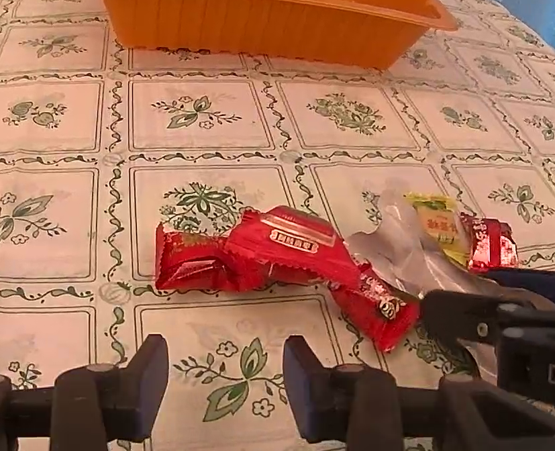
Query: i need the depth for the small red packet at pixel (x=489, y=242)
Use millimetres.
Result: 254 millimetres
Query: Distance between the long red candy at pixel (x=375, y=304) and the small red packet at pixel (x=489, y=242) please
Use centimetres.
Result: 8.9 centimetres
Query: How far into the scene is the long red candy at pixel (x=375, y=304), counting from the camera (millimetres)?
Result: 210 millimetres
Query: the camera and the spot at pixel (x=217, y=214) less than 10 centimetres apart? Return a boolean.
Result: false
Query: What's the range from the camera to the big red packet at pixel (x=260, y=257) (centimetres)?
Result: 18.7 centimetres
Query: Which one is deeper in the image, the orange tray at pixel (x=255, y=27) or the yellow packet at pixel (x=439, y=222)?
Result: the orange tray
